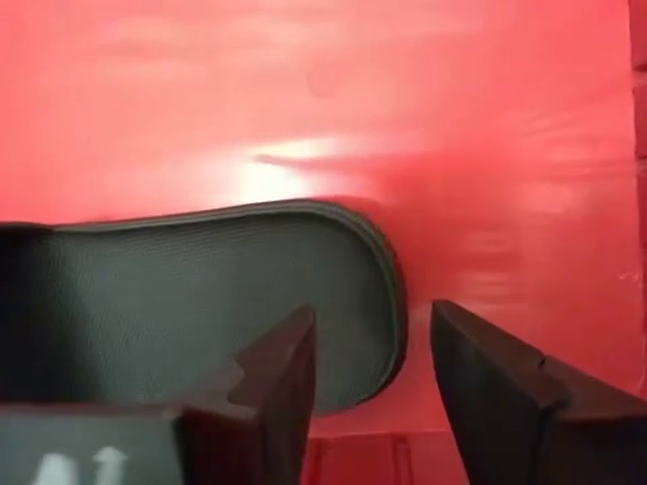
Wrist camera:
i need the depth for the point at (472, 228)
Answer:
Maybe 0.169 metres.
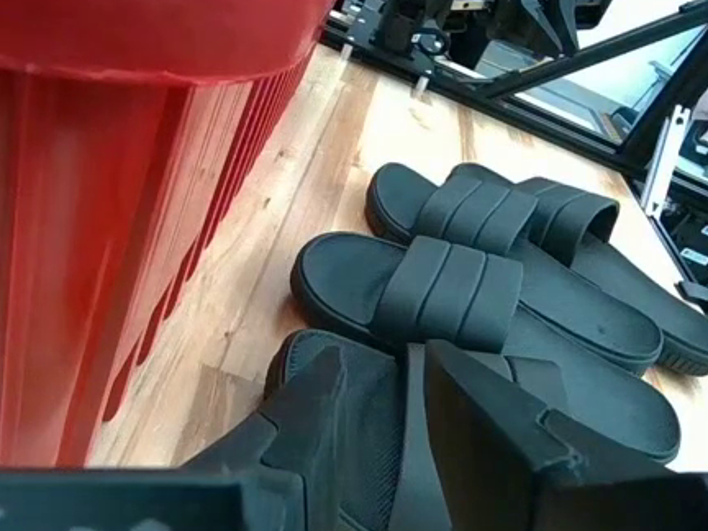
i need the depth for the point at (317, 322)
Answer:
Maybe 0.297 metres.
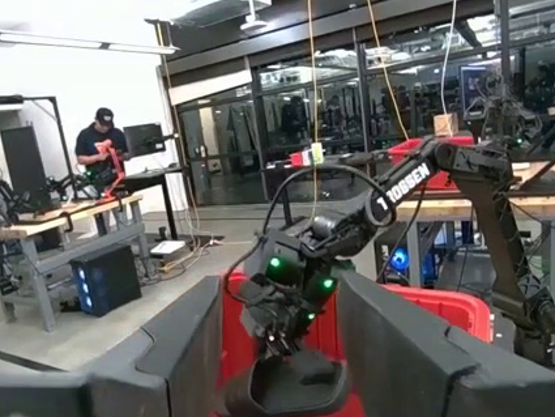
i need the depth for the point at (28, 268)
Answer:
Maybe 3.305 metres.
